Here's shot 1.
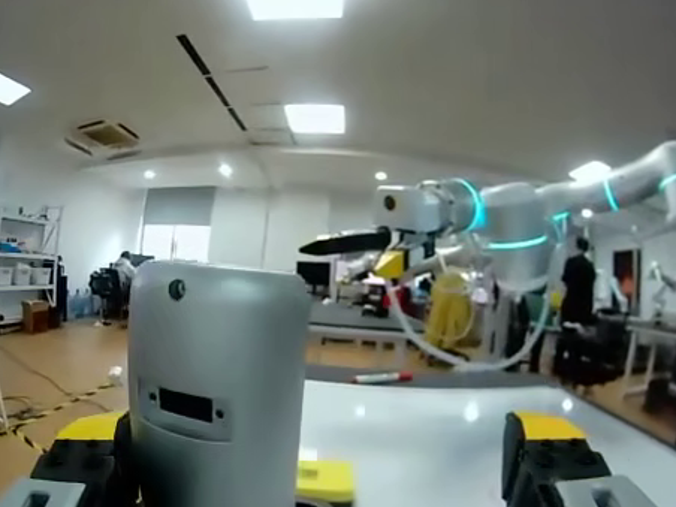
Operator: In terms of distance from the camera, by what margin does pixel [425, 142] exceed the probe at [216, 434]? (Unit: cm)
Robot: Roughly 348 cm.
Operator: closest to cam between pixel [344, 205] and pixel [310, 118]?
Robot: Pixel [310, 118].
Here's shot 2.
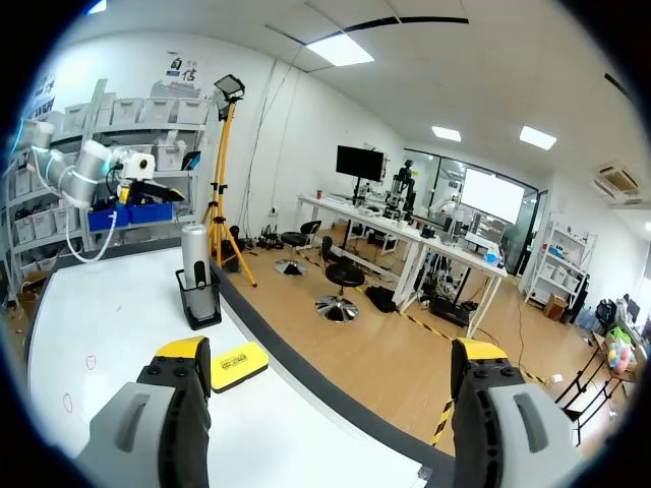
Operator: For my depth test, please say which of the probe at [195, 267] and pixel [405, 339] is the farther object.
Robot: Pixel [405, 339].
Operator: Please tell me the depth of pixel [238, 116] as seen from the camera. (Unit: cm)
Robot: Roughly 206 cm.
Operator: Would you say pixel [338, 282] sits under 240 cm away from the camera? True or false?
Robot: True.
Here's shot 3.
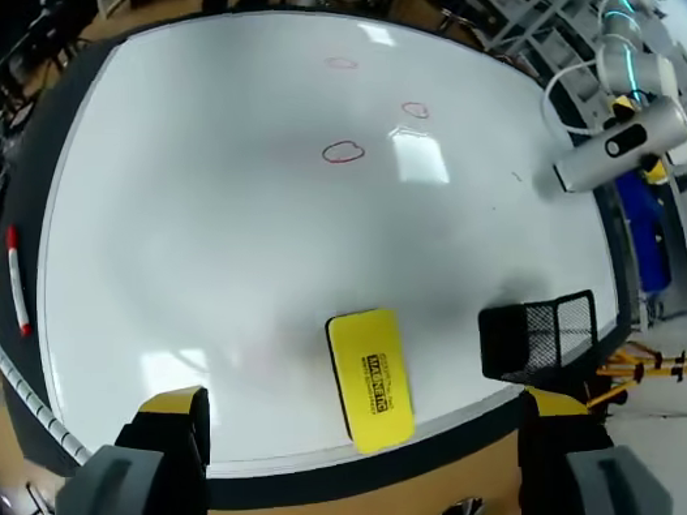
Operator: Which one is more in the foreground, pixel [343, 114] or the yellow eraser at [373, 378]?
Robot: The yellow eraser at [373, 378].
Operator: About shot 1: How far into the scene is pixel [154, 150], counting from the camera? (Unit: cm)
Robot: Roughly 380 cm.
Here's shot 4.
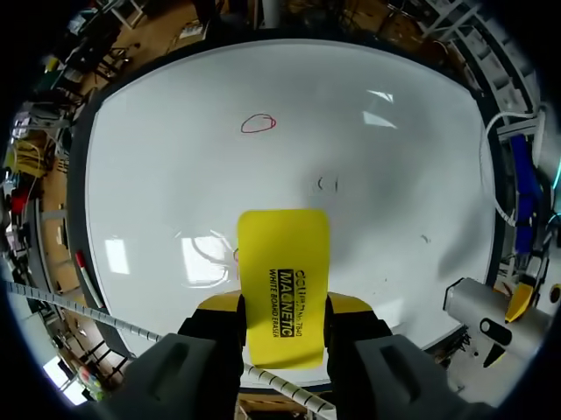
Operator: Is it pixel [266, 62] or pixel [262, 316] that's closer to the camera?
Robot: Pixel [262, 316].
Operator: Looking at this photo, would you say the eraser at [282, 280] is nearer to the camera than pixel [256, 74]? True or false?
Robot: True.
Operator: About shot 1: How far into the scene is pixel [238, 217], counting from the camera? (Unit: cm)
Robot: Roughly 491 cm.
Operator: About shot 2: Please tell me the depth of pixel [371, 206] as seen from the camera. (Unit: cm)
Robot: Roughly 267 cm.
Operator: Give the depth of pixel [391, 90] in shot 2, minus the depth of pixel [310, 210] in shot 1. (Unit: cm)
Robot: -233 cm.
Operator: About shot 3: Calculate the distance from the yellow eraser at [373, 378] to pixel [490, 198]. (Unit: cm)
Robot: Roughly 24 cm.
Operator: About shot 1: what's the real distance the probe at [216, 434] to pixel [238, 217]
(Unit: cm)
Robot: Roughly 514 cm.
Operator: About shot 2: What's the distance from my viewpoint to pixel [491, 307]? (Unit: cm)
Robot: Roughly 229 cm.
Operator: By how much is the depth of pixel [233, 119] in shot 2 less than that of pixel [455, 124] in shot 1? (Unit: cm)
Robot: 95 cm.
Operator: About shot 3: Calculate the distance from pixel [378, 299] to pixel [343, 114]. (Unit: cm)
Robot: Roughly 19 cm.
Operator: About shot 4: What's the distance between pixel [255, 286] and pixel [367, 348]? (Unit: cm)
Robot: Roughly 6 cm.
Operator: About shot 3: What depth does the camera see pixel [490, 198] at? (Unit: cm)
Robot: Roughly 29 cm.
